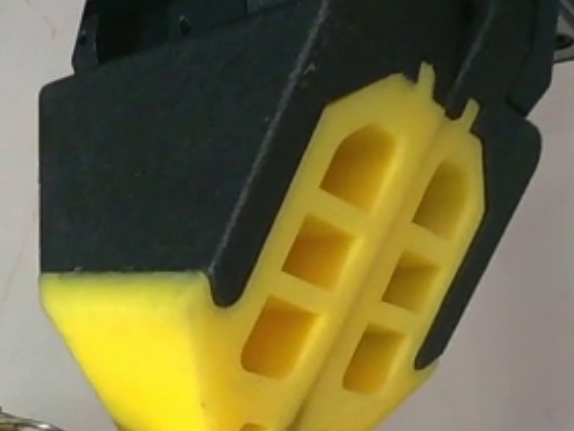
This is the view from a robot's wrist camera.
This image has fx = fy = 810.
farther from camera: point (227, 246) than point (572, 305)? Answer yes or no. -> no
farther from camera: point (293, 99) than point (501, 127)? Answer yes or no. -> no
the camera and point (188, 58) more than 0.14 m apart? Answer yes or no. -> no
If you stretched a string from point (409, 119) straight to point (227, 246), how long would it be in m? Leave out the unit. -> 0.030
